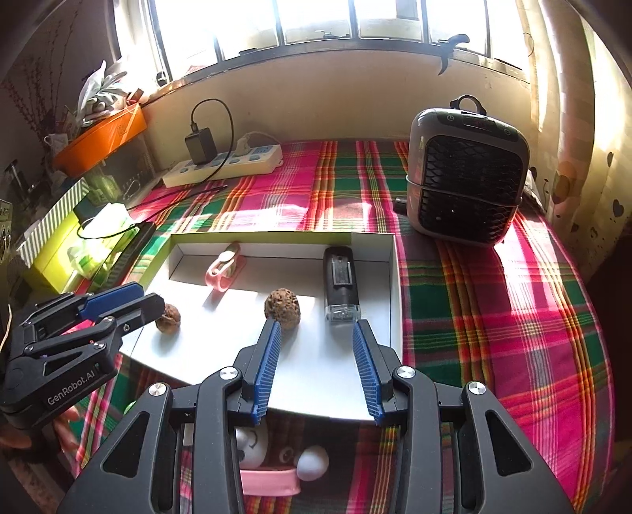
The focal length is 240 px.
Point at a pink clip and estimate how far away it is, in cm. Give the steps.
Pixel: (227, 266)
Edge pixels: (216, 259), (237, 274)
Size in the image = √((237 - 216)² + (274 - 259)²) = 26 px
True size ≈ 2.5 cm
Distance = focal length × true size / size in the image = 240 × 2.5 / 26 = 23.1 cm
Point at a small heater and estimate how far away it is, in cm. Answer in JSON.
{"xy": [468, 161], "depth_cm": 15.8}
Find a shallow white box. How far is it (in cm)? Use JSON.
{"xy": [316, 380], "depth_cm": 15.8}
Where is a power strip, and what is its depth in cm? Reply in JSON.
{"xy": [262, 159], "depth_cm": 36.7}
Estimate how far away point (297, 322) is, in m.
0.180
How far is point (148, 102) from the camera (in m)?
0.391
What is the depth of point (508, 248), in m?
0.213
